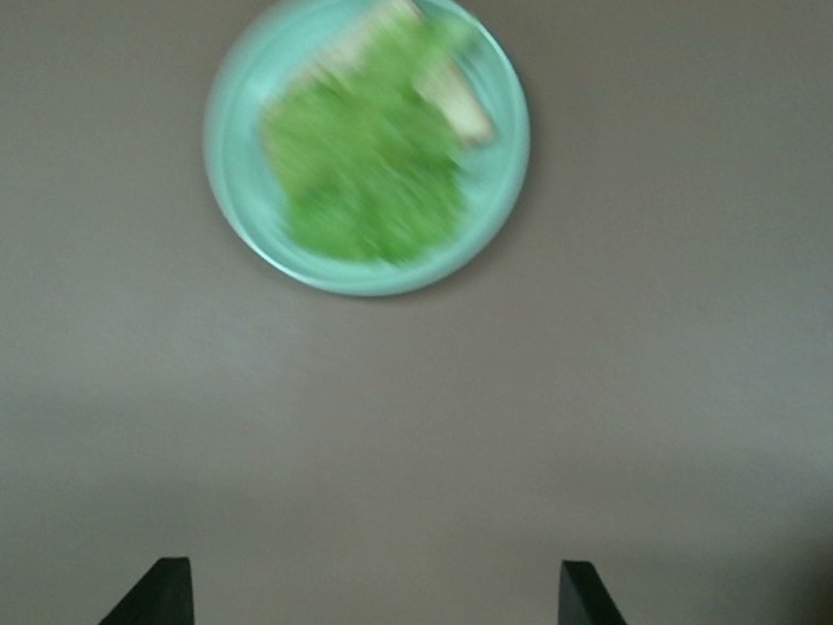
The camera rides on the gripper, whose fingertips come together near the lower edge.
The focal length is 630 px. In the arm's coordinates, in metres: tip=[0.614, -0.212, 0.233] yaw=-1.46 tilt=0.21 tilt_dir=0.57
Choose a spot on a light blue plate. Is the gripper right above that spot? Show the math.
Light blue plate: at (285, 39)
Going straight down, the gripper lands at: (433, 496)
Gap right in the image ~ -0.089 m
Gap up in the image ~ 0.295 m
Image right, in the arm's axes = (cos(yaw), sin(yaw)) = (cos(-1.46), sin(-1.46)) = (0.111, -0.994)
Image up, in the arm's axes = (-sin(yaw), cos(yaw)) = (0.994, 0.111)
Move = gap right * image right + gap up * image up = -0.089 * (0.111, -0.994) + 0.295 * (0.994, 0.111) = (0.283, 0.121) m
New position = tip + move = (0.614, -0.212) + (0.283, 0.121) = (0.897, -0.091) m
Length of the move = sqrt(0.283**2 + 0.121**2) = 0.308 m
Lined up (within 0.02 m)? 0.308 >= 0.02, so no
